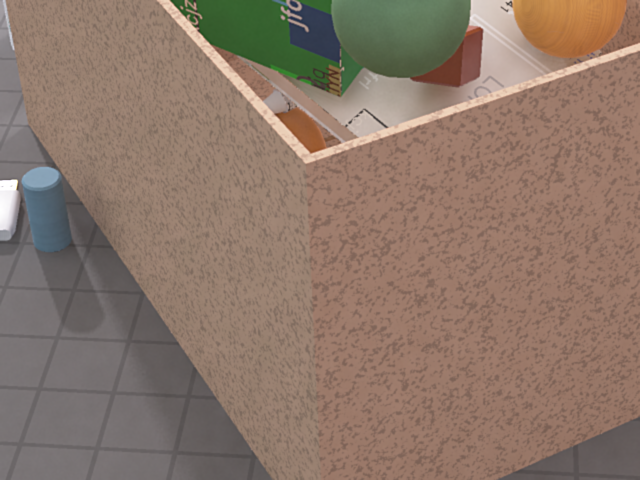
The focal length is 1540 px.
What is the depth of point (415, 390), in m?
0.664
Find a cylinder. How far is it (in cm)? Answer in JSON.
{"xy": [47, 209], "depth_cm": 85.5}
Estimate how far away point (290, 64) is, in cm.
81.1
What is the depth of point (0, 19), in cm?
108.0
